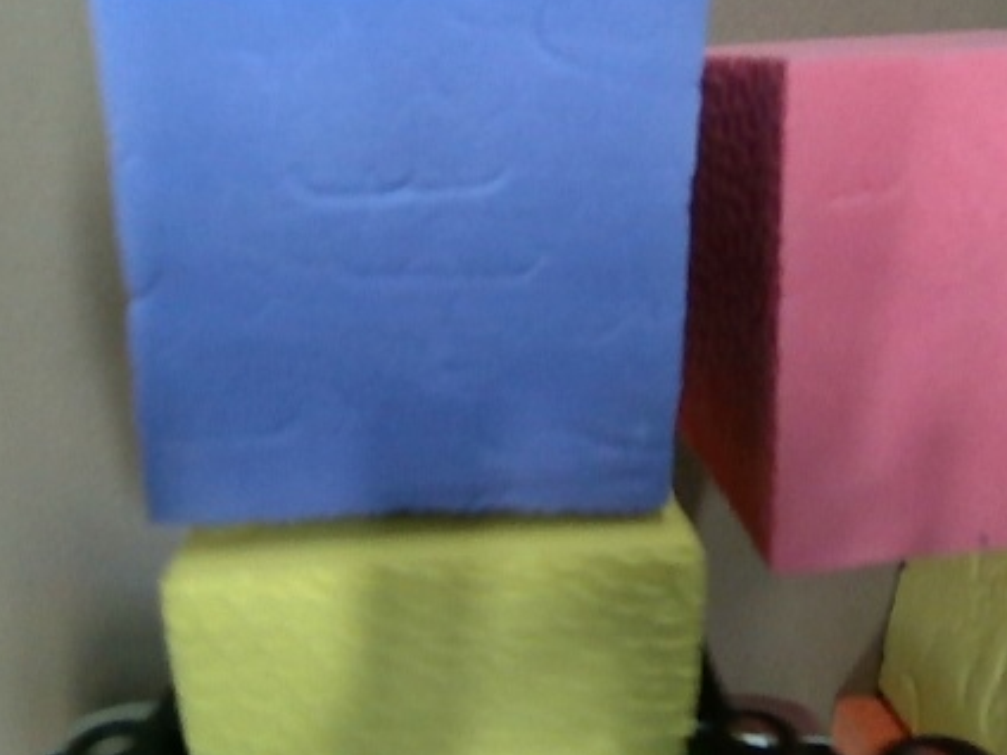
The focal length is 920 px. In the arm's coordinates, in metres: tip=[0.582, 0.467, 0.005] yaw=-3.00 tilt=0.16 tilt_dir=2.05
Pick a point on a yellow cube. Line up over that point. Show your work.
Yellow cube: at (438, 673)
Where the gripper would land: (458, 609)
Gap right in the image ≈ -0.001 m
Gap up in the image ≈ 0.034 m (measured parallel to the ground, though from here the point appears below the landing spot)
Image right, in the arm's axes = (cos(yaw), sin(yaw)) = (cos(-3.00), sin(-3.00)) = (-0.990, -0.141)
Image up, in the arm's axes = (-sin(yaw), cos(yaw)) = (0.141, -0.990)
Move = gap right · image right + gap up · image up = -0.001 · (-0.990, -0.141) + 0.034 · (0.141, -0.990) = (0.006, -0.034) m
New position = tip + move = (0.582, 0.467) + (0.006, -0.034) = (0.588, 0.433) m
Length of the move = √(0.006² + (-0.034)²) = 0.035 m
Lined up already (within 0.02 m)? 0.035 ≥ 0.02, so no
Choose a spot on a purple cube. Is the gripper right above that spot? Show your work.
Purple cube: at (395, 224)
Where the gripper would land: (458, 609)
Gap right in the image ≈ -0.004 m
Gap up in the image ≈ 0.083 m
Image right, in the arm's axes = (cos(yaw), sin(yaw)) = (cos(-3.00), sin(-3.00)) = (-0.990, -0.141)
Image up, in the arm's axes = (-sin(yaw), cos(yaw)) = (0.141, -0.990)
Move = gap right · image right + gap up · image up = -0.004 · (-0.990, -0.141) + 0.083 · (0.141, -0.990) = (0.016, -0.082) m
New position = tip + move = (0.582, 0.467) + (0.016, -0.082) = (0.598, 0.385) m
Length of the move = √(0.016² + (-0.082)²) = 0.084 m
Lined up (within 0.02 m)? 0.084 ≥ 0.02, so no
